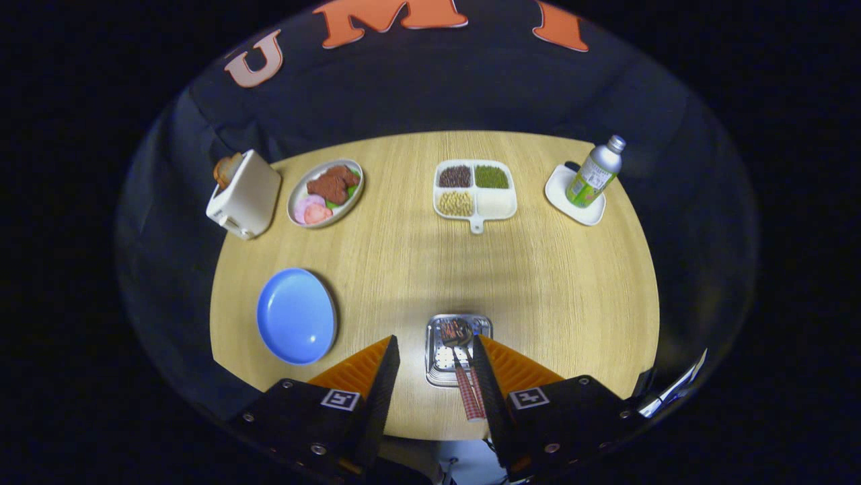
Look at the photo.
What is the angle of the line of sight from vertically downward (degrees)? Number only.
25
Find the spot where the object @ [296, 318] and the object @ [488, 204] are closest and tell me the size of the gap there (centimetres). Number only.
25.9
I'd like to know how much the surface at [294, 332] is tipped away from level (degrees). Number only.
6
